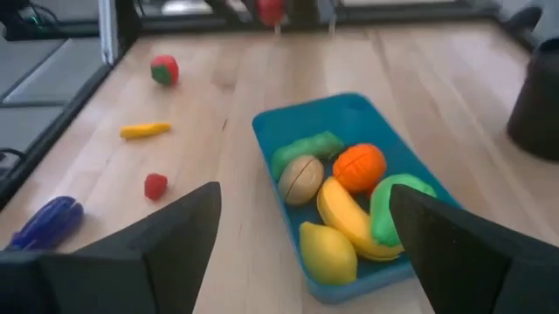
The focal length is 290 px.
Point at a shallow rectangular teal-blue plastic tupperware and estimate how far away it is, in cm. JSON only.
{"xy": [342, 113], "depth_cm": 32.3}
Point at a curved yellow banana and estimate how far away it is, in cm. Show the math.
Location: (344, 216)
Edges: (320, 190), (388, 260)
Apparent span = sqrt((388 - 320)^2 + (260 - 190)^2) = 98 px
Real span: about 8.5 cm
Depth = focal length * real span / apparent span = 290 * 8.5 / 98 = 25.2 cm
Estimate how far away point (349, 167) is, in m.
0.28
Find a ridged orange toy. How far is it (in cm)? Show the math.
Location: (360, 165)
Edges: (342, 184), (378, 149)
Apparent span = sqrt((378 - 342)^2 + (184 - 149)^2) = 50 px
Real span: about 5.1 cm
Depth = focal length * real span / apparent span = 290 * 5.1 / 50 = 29.6 cm
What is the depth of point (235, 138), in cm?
38.1
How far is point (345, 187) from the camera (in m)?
0.28
